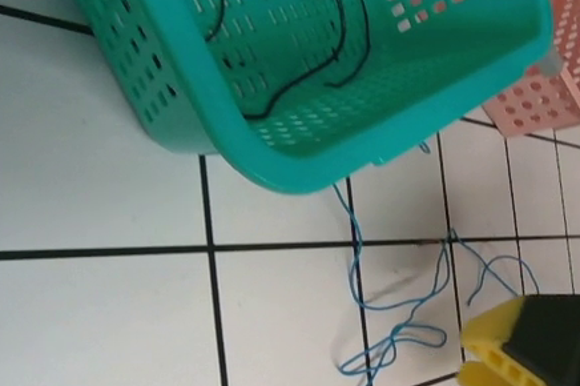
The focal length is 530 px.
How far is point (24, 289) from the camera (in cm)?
20.7
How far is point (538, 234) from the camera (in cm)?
50.0
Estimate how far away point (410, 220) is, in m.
0.373
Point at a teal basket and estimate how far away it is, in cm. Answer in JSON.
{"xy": [410, 33], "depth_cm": 35.5}
